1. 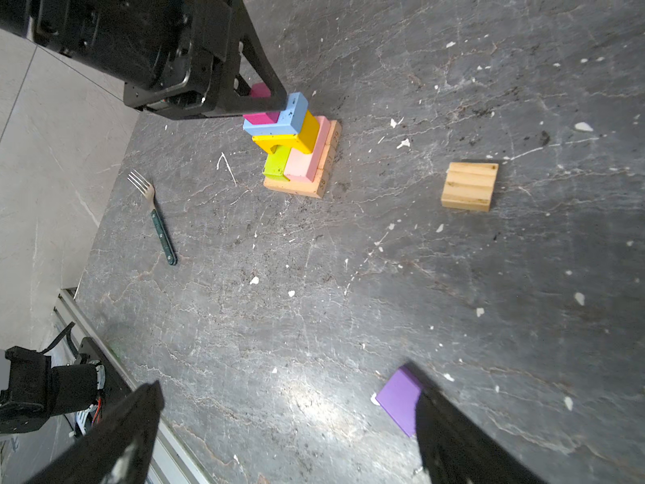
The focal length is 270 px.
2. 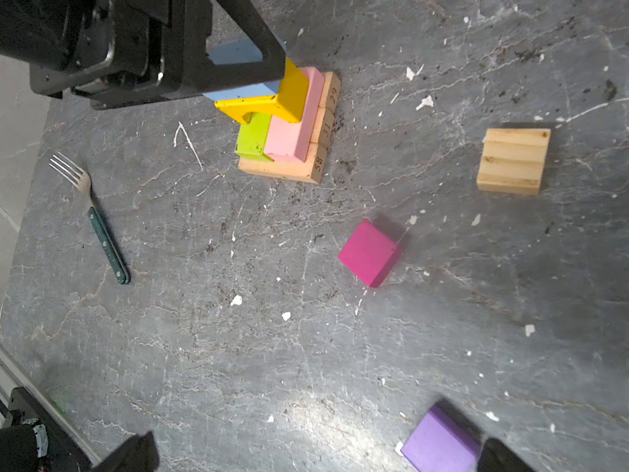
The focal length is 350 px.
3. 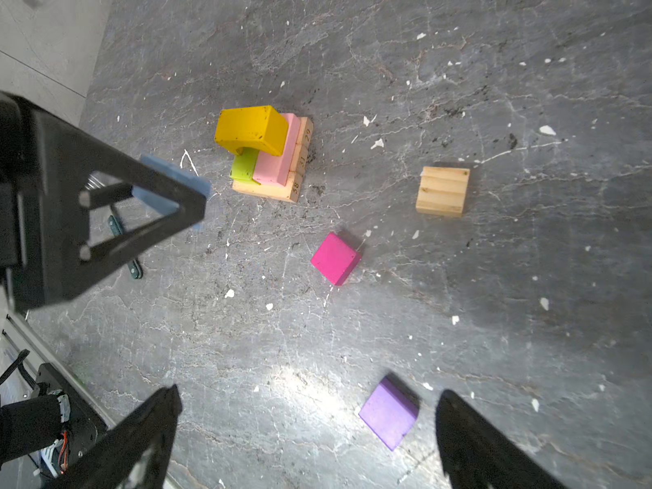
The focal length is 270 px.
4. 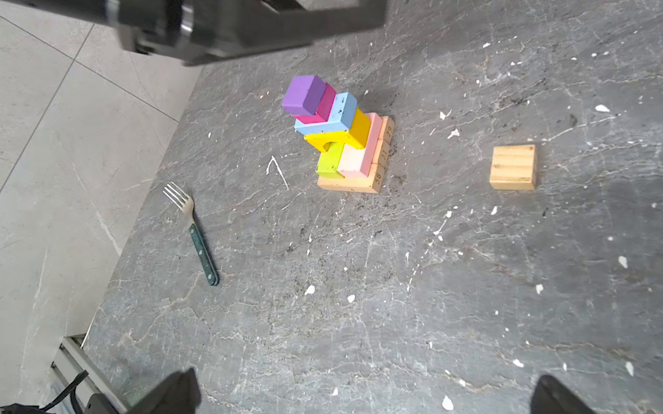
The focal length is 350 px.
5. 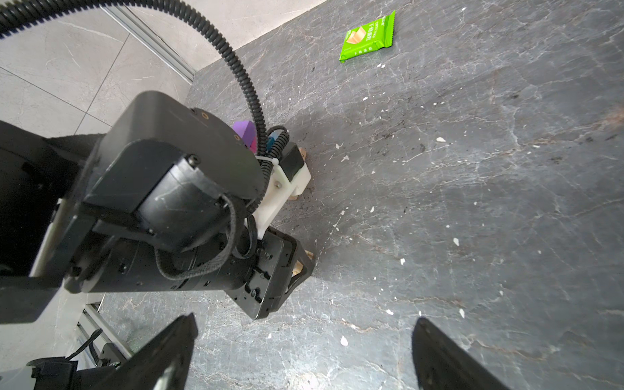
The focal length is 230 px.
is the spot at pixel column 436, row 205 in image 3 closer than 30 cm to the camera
Yes
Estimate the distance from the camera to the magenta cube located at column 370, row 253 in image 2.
21.5 cm
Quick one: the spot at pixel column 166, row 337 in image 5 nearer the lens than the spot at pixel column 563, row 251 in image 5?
Yes
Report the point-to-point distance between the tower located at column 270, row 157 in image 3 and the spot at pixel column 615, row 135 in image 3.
23.4 cm
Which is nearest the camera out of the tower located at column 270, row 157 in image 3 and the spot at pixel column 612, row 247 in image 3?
The spot at pixel column 612, row 247 in image 3
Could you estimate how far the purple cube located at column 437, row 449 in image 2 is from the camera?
17.6 cm
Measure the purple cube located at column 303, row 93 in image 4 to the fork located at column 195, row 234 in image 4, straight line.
30.4 cm
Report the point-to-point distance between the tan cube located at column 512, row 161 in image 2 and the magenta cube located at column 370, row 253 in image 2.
9.0 cm
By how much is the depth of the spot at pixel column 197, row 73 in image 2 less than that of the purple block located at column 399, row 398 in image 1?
4.8 cm
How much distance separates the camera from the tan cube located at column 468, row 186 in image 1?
20.9 cm
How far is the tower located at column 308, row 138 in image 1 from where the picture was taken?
25.3 cm
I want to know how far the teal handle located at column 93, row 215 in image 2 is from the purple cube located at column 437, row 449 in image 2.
42.2 cm
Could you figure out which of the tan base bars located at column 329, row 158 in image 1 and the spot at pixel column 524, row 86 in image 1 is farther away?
The tan base bars located at column 329, row 158 in image 1
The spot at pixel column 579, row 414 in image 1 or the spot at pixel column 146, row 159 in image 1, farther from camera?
The spot at pixel column 146, row 159 in image 1
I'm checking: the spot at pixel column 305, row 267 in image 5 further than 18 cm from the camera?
Yes
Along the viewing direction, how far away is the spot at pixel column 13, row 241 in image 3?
8.5 cm
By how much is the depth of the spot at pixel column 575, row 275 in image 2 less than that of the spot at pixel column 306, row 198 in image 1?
11.9 cm
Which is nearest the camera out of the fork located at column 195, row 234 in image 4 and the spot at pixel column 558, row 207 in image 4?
The spot at pixel column 558, row 207 in image 4
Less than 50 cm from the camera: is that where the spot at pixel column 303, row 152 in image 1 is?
Yes
